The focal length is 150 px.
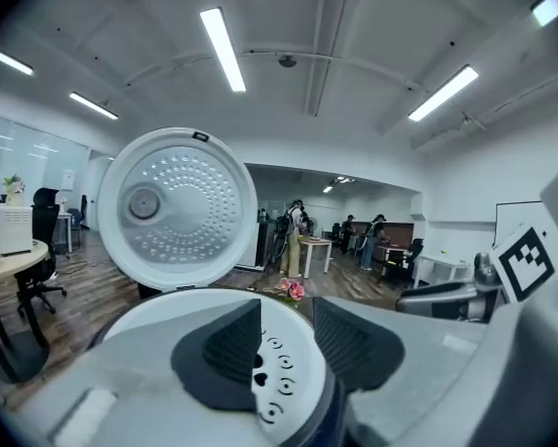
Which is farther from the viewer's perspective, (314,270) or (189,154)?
(314,270)

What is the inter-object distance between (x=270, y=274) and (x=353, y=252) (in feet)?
12.37

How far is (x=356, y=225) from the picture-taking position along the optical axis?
4.98m

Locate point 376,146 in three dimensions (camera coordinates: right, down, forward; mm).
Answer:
(2043, -1645, 2667)

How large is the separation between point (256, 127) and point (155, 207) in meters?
3.32

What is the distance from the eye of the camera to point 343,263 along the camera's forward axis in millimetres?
4152

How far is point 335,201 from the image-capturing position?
5.12 metres

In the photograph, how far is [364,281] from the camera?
2748 millimetres

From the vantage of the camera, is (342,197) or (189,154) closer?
(189,154)

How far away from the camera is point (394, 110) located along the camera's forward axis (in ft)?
6.49

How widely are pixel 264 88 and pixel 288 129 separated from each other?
37.35 inches

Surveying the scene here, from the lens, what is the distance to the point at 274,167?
296.0 cm

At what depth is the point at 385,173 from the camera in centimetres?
265.9

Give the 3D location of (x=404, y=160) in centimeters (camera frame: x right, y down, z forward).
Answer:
(274.5, -139.9, 260.5)

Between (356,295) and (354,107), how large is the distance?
3397 millimetres

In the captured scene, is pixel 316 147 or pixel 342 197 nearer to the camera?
pixel 316 147

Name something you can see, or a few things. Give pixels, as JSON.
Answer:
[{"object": "tray", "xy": [278, 378]}]

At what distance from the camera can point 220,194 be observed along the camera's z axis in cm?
27.0
